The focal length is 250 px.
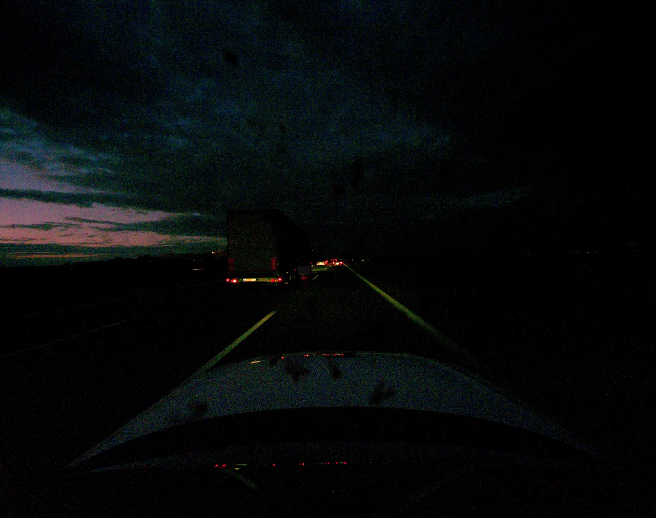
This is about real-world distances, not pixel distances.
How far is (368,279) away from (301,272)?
244 inches

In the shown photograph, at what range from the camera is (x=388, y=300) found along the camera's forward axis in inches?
345

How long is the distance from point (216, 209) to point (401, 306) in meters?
8.40

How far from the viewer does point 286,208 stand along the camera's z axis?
34.3 feet

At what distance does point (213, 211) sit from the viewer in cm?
1052

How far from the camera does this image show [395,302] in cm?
838

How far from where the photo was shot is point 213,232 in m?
10.5

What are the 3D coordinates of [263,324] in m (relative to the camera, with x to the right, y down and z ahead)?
(-1.65, 1.58, 5.91)

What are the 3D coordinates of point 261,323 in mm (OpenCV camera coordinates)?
(-1704, 1553, 5878)

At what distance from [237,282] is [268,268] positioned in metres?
1.52

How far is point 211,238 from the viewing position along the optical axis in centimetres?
1042

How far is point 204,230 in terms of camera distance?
10.4 m

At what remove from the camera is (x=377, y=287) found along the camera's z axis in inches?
497

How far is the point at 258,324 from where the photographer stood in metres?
5.77

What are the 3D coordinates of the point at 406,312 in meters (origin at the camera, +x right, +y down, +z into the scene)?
(2.05, 1.50, 6.85)
